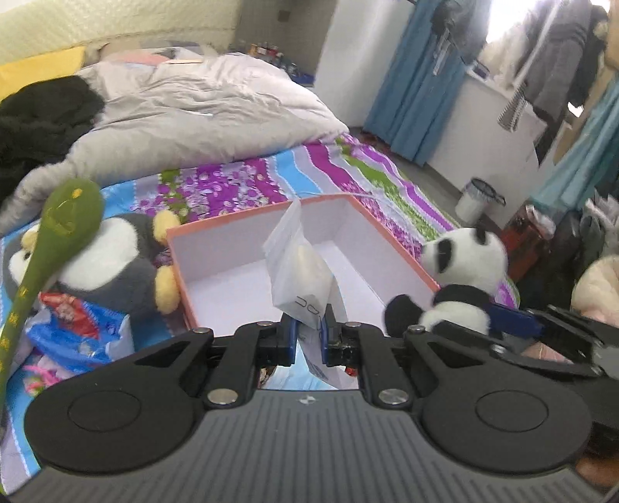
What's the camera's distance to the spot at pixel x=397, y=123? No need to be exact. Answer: Roughly 2.1 m.
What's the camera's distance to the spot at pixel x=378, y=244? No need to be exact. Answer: Roughly 0.5 m.
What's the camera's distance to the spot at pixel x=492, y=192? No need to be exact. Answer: Roughly 1.8 m.
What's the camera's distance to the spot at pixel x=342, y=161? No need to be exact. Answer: Roughly 0.8 m.
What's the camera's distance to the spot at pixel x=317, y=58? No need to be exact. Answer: Roughly 1.6 m.
